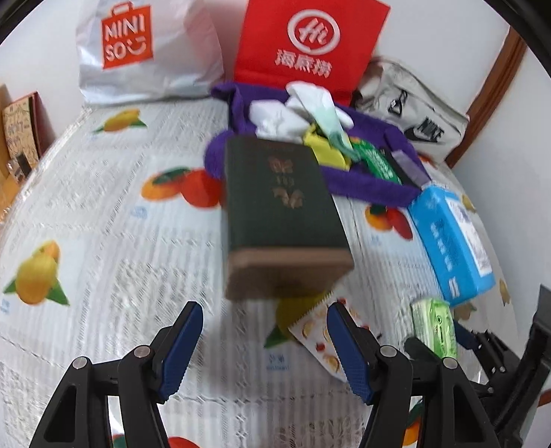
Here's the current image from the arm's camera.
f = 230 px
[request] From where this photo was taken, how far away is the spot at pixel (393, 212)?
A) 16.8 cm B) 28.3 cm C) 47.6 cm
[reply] B)
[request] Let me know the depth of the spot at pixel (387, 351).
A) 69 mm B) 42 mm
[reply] A)
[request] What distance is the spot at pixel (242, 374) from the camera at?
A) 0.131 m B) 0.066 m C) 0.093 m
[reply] A)
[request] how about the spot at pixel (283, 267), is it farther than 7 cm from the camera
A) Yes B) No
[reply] A)
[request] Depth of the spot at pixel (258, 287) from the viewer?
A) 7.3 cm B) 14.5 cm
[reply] B)
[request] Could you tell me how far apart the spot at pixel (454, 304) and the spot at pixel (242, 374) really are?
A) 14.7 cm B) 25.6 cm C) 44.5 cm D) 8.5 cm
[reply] B)
